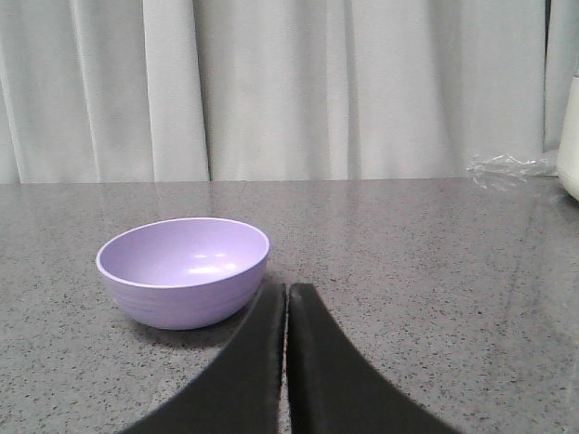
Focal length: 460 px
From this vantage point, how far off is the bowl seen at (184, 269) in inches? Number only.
16.4
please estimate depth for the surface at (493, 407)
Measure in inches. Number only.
11.0
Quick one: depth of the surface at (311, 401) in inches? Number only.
2.7
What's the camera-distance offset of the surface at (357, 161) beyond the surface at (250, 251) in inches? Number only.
14.9
